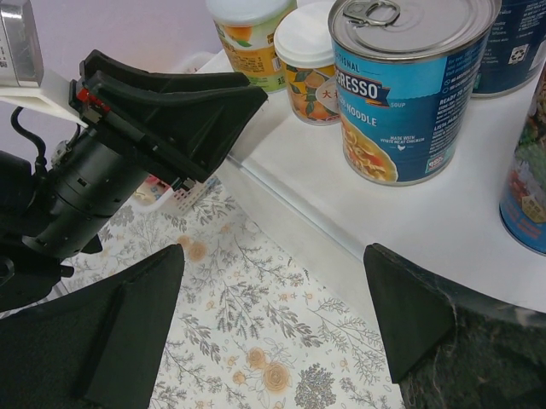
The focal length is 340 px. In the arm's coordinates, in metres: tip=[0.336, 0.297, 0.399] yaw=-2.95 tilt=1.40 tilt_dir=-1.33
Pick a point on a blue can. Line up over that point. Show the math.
Blue can: at (524, 195)
Going straight down, the gripper lands at: (354, 352)
Offset right in the picture ≈ 0.125 m
Offset up in the picture ≈ 0.038 m
Picture right, in the arm's axes = (cos(yaw), sin(yaw)) = (cos(-2.95), sin(-2.95)) = (-0.982, -0.190)
Picture up, in the arm's axes = (-sin(yaw), cos(yaw)) = (0.190, -0.982)
Move = offset right * picture right + offset up * picture up = 0.125 * (-0.982, -0.190) + 0.038 * (0.190, -0.982) = (-0.116, -0.061) m
Target = tip + move = (0.336, 0.297) + (-0.116, -0.061) = (0.220, 0.236) m
Length of the move = sqrt((-0.116)^2 + (-0.061)^2) = 0.131 m
Lined up already (within 0.02 m)? 0.131 >= 0.02, so no
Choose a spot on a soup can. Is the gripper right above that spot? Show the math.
Soup can: at (408, 54)
Going straight down, the gripper lands at: (354, 352)
Offset right in the picture ≈ 0.072 m
Offset up in the picture ≈ 0.086 m
Picture right, in the arm's axes = (cos(yaw), sin(yaw)) = (cos(-2.95), sin(-2.95)) = (-0.982, -0.190)
Picture up, in the arm's axes = (-sin(yaw), cos(yaw)) = (0.190, -0.982)
Move = offset right * picture right + offset up * picture up = 0.072 * (-0.982, -0.190) + 0.086 * (0.190, -0.982) = (-0.054, -0.098) m
Target = tip + move = (0.336, 0.297) + (-0.054, -0.098) = (0.282, 0.199) m
Length of the move = sqrt((-0.054)^2 + (-0.098)^2) = 0.112 m
Lined up (within 0.02 m)? 0.112 >= 0.02, so no
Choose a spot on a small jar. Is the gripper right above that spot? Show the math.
Small jar: at (302, 36)
Going straight down, the gripper lands at: (354, 352)
Offset right in the picture ≈ 0.015 m (measured parallel to the ground, though from here the point appears left of the landing spot)
Offset up in the picture ≈ 0.173 m
Picture right, in the arm's axes = (cos(yaw), sin(yaw)) = (cos(-2.95), sin(-2.95)) = (-0.982, -0.190)
Picture up, in the arm's axes = (-sin(yaw), cos(yaw)) = (0.190, -0.982)
Move = offset right * picture right + offset up * picture up = 0.015 * (-0.982, -0.190) + 0.173 * (0.190, -0.982) = (0.018, -0.173) m
Target = tip + move = (0.336, 0.297) + (0.018, -0.173) = (0.354, 0.124) m
Length of the move = sqrt(0.018^2 + (-0.173)^2) = 0.174 m
Lined up (within 0.02 m)? 0.174 >= 0.02, so no
